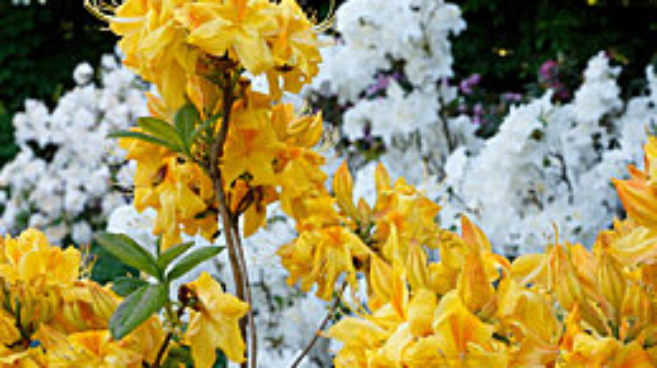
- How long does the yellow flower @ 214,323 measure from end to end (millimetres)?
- 56 mm
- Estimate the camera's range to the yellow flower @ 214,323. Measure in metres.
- 1.042 m
